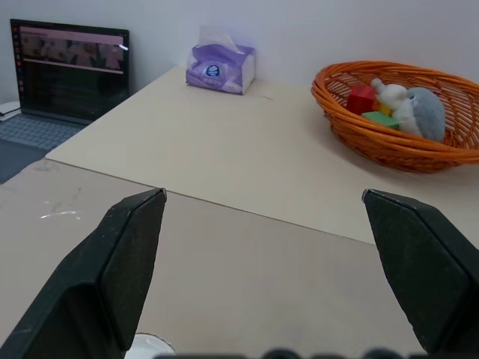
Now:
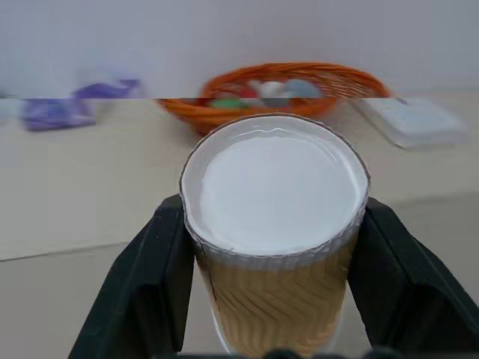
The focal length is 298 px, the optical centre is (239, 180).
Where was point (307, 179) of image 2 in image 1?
out of view
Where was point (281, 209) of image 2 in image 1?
out of view
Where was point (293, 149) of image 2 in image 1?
out of view
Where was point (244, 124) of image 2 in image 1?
moved
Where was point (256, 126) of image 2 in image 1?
moved
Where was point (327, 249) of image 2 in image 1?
out of view
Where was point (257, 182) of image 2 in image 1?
out of view
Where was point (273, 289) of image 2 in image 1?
out of view
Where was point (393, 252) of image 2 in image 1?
on the gripper
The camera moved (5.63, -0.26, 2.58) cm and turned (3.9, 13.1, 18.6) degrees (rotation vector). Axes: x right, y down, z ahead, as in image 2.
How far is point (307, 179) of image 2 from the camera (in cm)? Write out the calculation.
In image 1: out of view, so can't triangulate
Depth ≈ 7.9 cm
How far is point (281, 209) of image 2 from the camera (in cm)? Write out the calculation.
In image 1: out of view, so can't triangulate
Depth ≈ 7.4 cm
